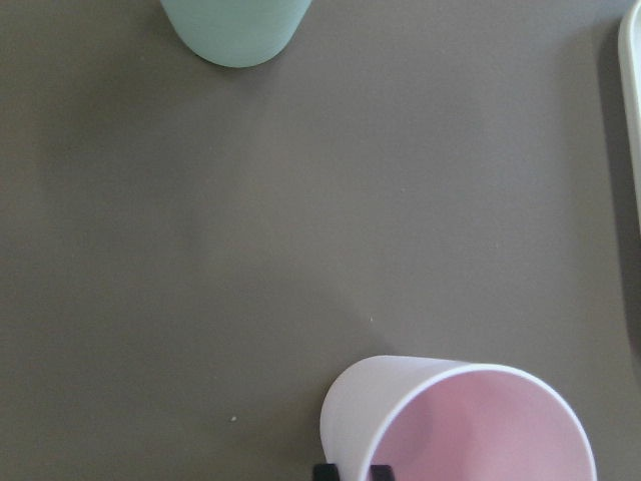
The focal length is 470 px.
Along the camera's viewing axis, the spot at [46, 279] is 7.4in out.
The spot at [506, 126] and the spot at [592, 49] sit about 2.8in from each other.
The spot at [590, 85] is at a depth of 9.8in.
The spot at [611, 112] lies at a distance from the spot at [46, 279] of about 11.3in.
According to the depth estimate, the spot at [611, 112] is 9.8in from the camera.
